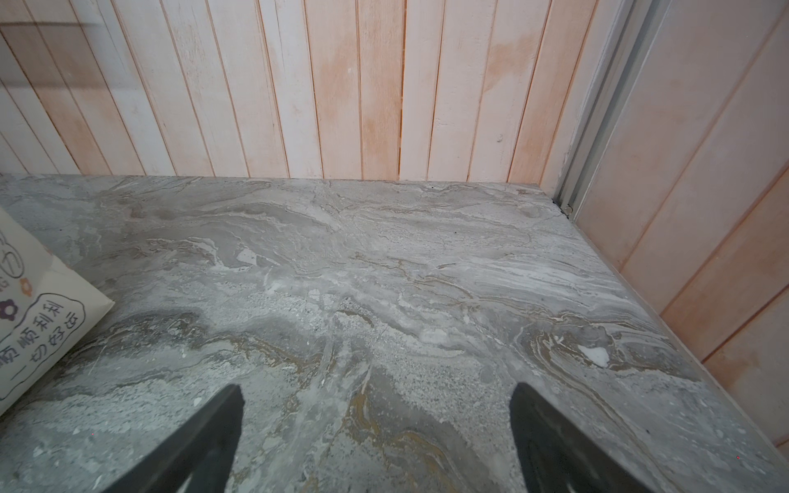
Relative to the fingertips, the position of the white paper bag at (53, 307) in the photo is higher.
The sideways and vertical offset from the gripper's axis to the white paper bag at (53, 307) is 257 millimeters to the left and 51 millimeters down.
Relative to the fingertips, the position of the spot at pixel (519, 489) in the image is lower.
